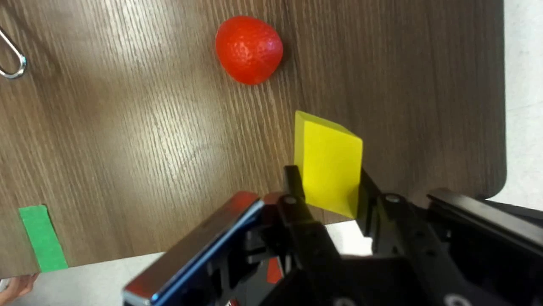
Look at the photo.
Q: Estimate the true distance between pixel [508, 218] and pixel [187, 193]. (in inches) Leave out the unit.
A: 8.3
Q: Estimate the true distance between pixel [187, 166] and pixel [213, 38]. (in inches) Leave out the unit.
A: 3.9
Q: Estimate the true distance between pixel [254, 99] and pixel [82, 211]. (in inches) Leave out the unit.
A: 6.7
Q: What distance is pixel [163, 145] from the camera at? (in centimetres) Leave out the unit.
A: 24.5
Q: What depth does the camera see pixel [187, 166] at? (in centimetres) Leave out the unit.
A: 24.9
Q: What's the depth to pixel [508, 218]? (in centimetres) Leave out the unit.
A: 10.7
